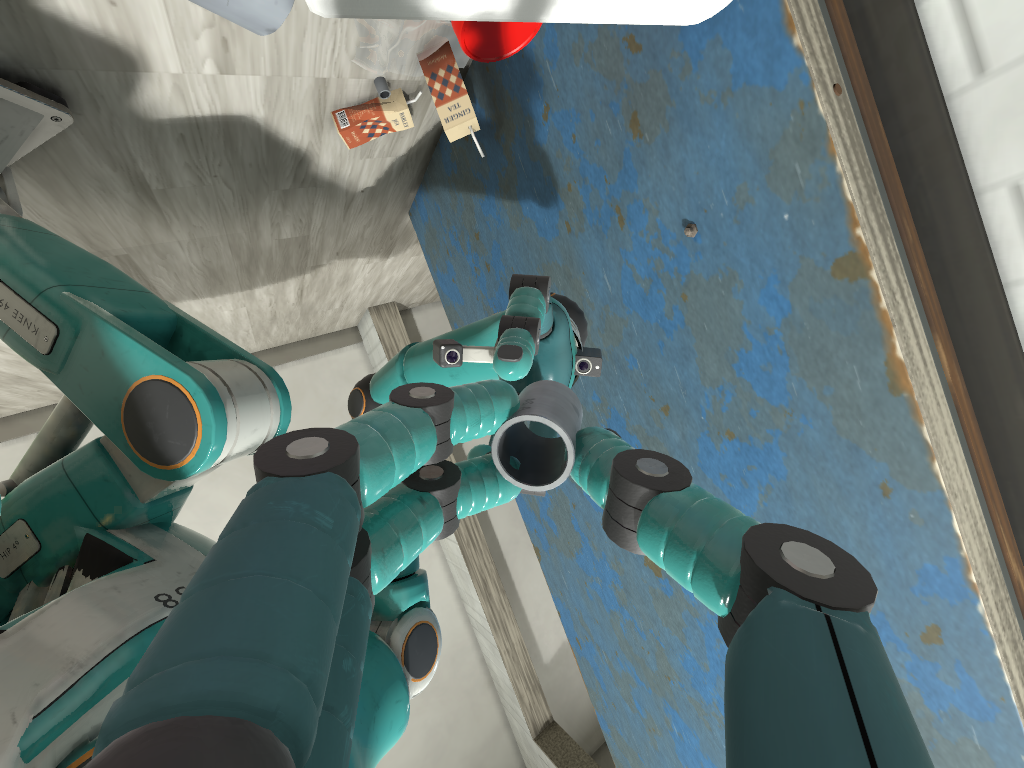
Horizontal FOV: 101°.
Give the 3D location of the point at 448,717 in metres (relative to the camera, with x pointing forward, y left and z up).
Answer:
(1.998, 0.301, -1.579)

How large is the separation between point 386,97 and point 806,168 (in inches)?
21.36

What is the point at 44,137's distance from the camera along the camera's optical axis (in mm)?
459

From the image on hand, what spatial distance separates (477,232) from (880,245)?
1.914ft

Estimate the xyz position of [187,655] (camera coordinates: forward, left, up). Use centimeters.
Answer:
(4.1, 3.1, -2.6)

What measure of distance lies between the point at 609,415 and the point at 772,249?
1.021 feet

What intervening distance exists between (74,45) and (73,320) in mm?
276

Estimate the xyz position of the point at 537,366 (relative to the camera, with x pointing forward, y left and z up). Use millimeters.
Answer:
(284, -17, 12)

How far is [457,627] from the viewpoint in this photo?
2.074 meters

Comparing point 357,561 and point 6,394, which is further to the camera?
point 6,394

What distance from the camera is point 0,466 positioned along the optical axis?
142.6 centimetres

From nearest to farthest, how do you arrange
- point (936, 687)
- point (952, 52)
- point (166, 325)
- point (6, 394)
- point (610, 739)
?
point (952, 52) < point (936, 687) < point (166, 325) < point (610, 739) < point (6, 394)

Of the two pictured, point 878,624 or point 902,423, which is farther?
point 878,624

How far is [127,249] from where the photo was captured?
0.757 metres

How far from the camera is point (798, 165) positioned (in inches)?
12.24

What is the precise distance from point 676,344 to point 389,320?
1.532 meters

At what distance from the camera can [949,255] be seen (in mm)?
328

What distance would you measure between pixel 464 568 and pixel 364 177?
63.41 inches

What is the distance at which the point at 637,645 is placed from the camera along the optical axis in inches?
30.00

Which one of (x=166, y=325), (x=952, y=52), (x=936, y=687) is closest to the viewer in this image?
(x=952, y=52)

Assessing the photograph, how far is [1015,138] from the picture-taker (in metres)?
0.290

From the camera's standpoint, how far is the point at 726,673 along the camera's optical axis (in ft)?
0.210
